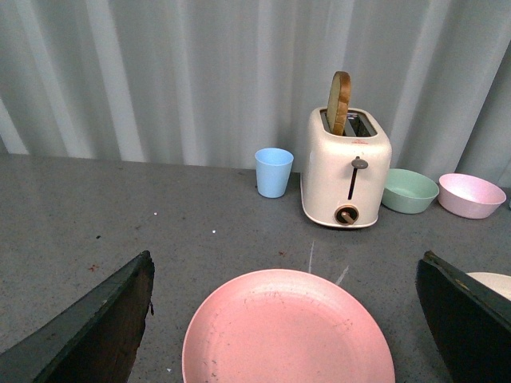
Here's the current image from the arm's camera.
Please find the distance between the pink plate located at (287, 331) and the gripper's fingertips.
Distance is 12.7 in.
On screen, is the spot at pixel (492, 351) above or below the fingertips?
The spot at pixel (492, 351) appears below the fingertips in the photo.
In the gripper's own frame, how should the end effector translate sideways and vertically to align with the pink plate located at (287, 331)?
Shift 1.2 in to the right and 10.6 in down.
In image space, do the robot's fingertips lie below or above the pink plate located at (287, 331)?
In the picture, the robot's fingertips are above the pink plate located at (287, 331).
